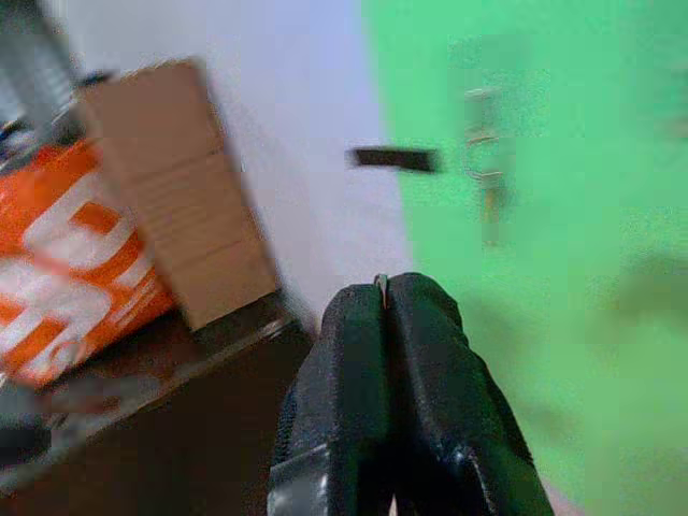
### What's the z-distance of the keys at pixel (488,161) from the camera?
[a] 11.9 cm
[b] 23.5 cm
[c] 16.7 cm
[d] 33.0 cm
[b] 23.5 cm

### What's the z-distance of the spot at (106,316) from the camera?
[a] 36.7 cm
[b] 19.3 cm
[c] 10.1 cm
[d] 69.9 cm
[d] 69.9 cm

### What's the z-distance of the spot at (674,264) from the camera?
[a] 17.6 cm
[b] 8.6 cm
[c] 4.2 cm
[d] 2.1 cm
[a] 17.6 cm

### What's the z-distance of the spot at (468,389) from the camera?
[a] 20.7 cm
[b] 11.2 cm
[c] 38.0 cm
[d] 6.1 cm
[d] 6.1 cm

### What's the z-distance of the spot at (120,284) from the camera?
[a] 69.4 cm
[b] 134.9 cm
[a] 69.4 cm

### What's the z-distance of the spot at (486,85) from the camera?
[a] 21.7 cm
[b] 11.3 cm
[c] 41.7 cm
[a] 21.7 cm

